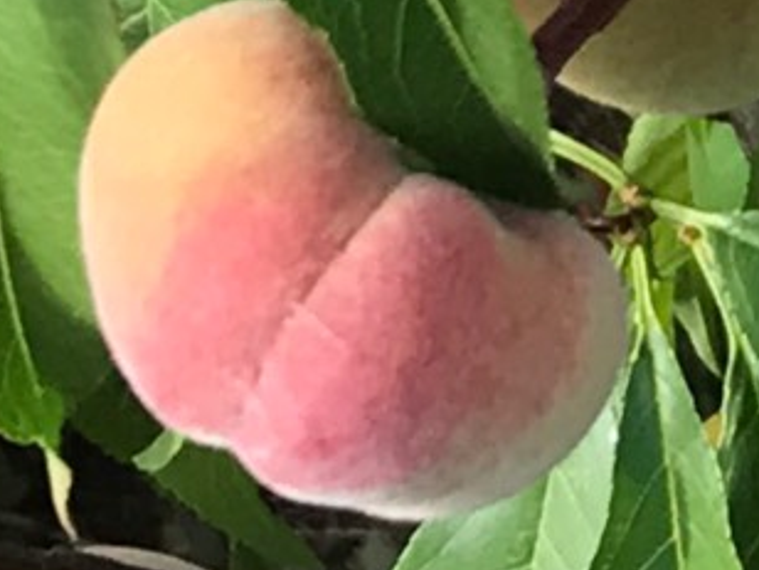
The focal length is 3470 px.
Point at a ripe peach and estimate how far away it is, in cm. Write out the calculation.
Pixel: (331, 285)
Endpoints: (102, 107), (560, 455)
Apparent size = √((560 - 102)² + (455 - 107)²) = 575 px
Real size ≈ 5.4 cm
Distance = focal length × real size / apparent size = 3470 × 5.4 / 575 = 32.6 cm
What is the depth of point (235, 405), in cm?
32.8
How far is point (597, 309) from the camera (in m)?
0.334
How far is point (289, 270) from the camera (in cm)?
32.1
